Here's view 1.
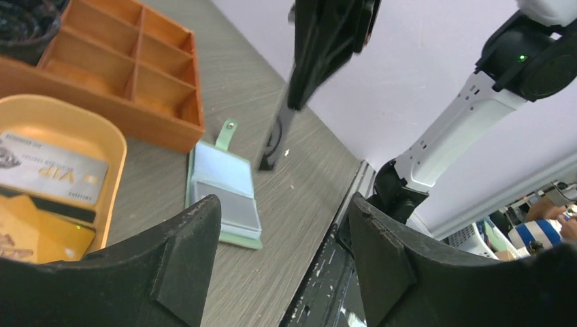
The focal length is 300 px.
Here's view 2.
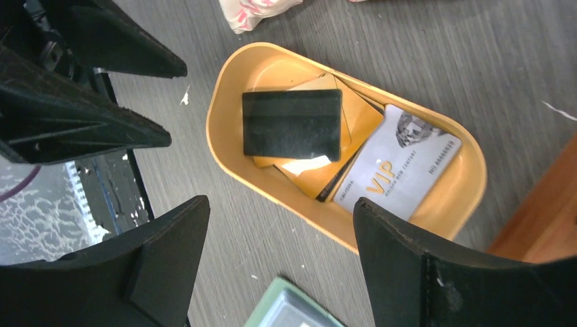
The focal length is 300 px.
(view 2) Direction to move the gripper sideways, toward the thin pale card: right.
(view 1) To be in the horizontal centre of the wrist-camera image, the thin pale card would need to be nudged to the right.
